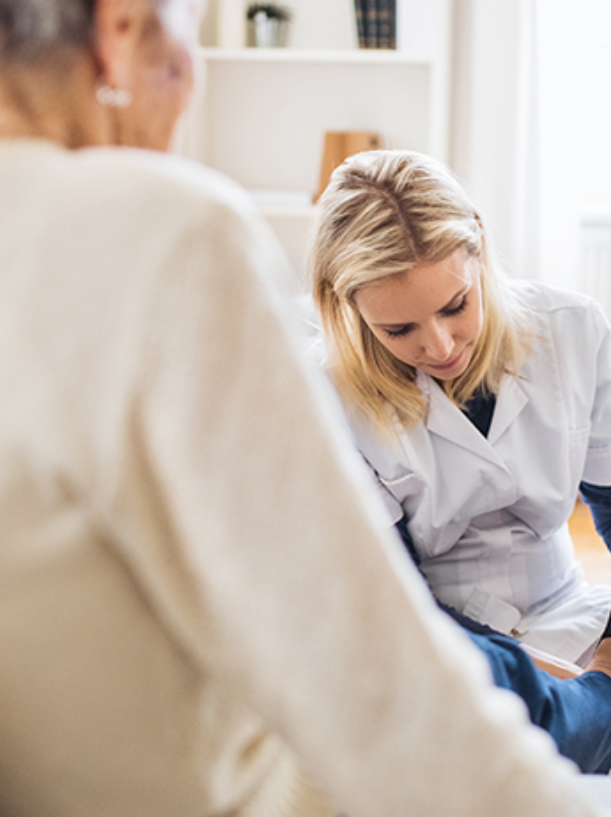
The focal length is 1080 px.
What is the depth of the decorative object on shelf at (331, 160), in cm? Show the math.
Opposite edges: (312, 198), (380, 138)
Actual size ~ 25.9 cm
Apparent size = sqrt((380 - 312)**2 + (198 - 138)**2) = 91 px
Distance from the camera = focal length * actual size / apparent size = 1080 * 25.9 / 91 = 307.4 cm
